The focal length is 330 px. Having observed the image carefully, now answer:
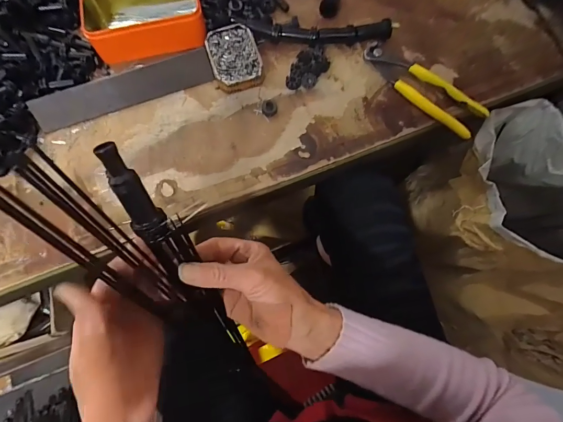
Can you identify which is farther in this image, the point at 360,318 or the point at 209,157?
the point at 209,157

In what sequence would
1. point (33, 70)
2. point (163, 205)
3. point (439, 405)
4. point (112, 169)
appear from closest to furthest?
point (112, 169) < point (439, 405) < point (163, 205) < point (33, 70)

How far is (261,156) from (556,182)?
44.5cm

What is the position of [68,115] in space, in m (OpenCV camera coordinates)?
(-0.260, -0.116, 0.400)

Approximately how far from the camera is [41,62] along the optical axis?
415mm

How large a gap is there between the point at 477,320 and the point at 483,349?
0.224ft

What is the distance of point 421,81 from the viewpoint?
0.407 m

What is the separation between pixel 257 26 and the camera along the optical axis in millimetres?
427

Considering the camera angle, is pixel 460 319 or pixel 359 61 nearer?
pixel 359 61

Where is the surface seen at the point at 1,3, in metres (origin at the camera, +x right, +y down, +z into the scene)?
(-0.355, -0.264, 0.418)

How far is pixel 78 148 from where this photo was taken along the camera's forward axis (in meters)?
0.400

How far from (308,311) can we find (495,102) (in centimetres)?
34.8

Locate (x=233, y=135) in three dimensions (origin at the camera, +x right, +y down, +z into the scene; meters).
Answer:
(-0.060, -0.093, 0.405)

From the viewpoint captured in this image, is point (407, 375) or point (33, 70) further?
point (33, 70)

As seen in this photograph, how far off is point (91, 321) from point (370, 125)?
0.347m

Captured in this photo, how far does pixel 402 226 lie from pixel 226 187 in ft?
0.739

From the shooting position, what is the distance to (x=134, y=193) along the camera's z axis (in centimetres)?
22.3

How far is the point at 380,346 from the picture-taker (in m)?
0.301

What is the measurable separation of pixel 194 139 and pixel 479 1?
0.425 metres

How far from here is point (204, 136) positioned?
40.4 centimetres

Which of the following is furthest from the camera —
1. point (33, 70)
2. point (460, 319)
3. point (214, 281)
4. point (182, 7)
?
point (460, 319)

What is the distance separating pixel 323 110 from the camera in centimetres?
40.9

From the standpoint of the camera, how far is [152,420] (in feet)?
0.892
